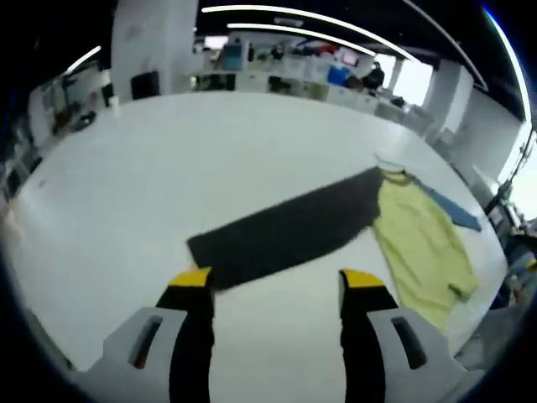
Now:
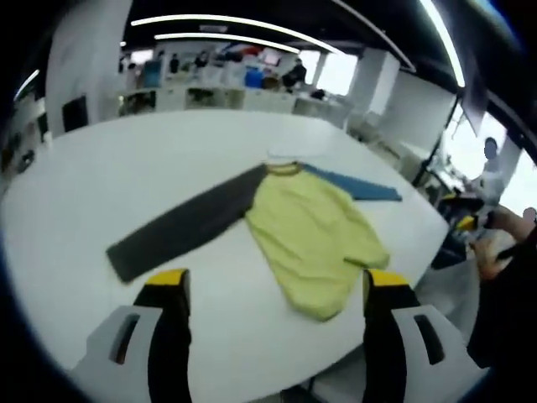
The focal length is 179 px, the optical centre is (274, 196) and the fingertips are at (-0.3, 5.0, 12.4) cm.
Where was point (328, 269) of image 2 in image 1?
[437, 294]
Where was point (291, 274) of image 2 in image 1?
[410, 294]
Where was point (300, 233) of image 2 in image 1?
[418, 252]
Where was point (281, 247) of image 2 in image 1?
[403, 264]
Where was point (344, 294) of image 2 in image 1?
[444, 321]
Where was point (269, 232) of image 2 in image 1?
[395, 247]
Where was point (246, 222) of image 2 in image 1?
[374, 231]
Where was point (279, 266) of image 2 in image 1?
[402, 284]
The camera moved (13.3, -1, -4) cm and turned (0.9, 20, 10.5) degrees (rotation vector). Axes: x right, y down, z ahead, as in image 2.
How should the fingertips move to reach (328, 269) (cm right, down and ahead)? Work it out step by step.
Match in image 1: (437, 294)
Lens distortion: too large to triangulate
Depth ≈ 30.6 cm
Right of the camera ≈ 10.1 cm
Down from the camera ≈ 13.8 cm
Offset = (right, down, depth) − fingertips = (10.1, 13.8, 30.6) − (-0.3, 5.0, 12.4) = (10.4, 8.8, 18.2) cm
Would closing now pinch that exact spot? no
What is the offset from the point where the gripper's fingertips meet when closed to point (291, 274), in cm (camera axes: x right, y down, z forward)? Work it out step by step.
Match in image 1: (410, 294)
Lens distortion: too large to triangulate
Depth ≈ 28.7 cm
Right of the camera ≈ 2.9 cm
Down from the camera ≈ 13.4 cm
Offset = (right, down, depth) − fingertips = (2.9, 13.4, 28.7) − (-0.3, 5.0, 12.4) = (3.2, 8.4, 16.3) cm
Would closing now pinch that exact spot? no
